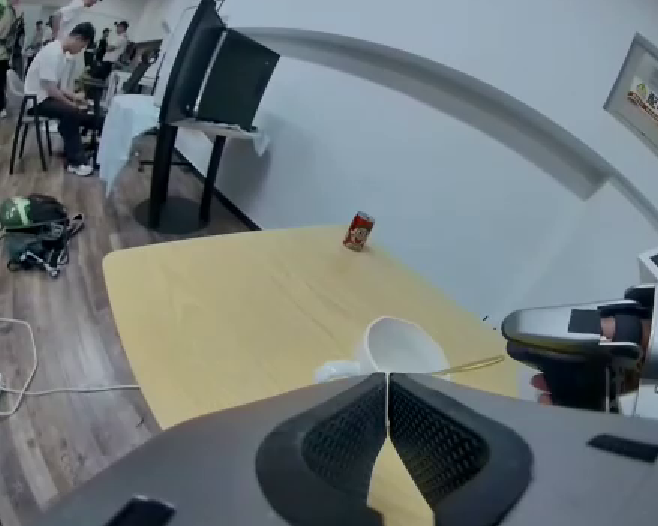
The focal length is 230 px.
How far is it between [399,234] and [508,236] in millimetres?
558

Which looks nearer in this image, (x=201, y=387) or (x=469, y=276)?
(x=201, y=387)

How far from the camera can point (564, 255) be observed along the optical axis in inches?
24.95

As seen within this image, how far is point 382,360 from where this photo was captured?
25.6 cm

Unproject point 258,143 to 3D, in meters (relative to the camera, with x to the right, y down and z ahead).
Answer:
(-0.473, -0.753, 1.369)

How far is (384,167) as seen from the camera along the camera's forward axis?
44.35 inches

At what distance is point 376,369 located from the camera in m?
0.18

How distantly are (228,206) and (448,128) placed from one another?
1.82 m

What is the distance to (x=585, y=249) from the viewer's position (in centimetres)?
56.8

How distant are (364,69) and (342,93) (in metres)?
0.19

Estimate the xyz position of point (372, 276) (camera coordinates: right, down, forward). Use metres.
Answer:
(0.095, 0.030, 0.492)

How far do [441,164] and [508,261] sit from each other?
0.59 metres

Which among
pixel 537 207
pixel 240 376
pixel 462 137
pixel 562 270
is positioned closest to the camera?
pixel 240 376

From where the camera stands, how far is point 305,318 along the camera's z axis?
32.4cm

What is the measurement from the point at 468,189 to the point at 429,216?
0.773 feet

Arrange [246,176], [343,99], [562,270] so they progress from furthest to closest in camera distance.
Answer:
[246,176] → [343,99] → [562,270]

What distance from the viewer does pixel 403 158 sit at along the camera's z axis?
3.461ft

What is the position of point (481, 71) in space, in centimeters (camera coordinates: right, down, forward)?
(59.0, -83.1, 63.1)

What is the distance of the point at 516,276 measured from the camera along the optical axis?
837 millimetres

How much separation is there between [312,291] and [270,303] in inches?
3.09

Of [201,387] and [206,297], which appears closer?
[201,387]

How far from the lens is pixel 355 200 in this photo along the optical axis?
1.26m

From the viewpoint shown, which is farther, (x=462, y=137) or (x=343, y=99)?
(x=343, y=99)
